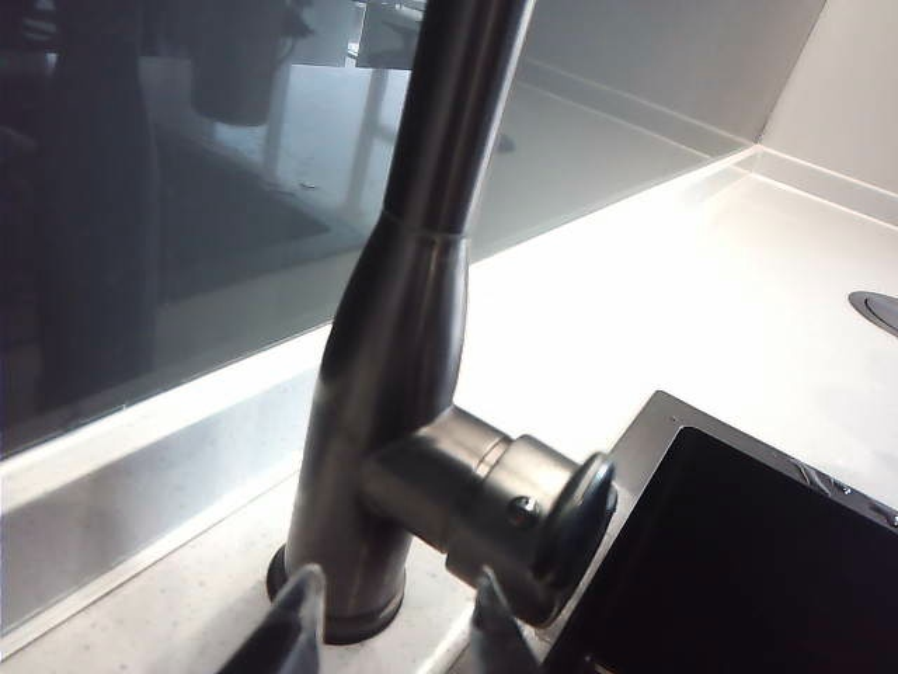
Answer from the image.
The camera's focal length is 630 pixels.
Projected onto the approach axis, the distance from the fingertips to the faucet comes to 7cm.
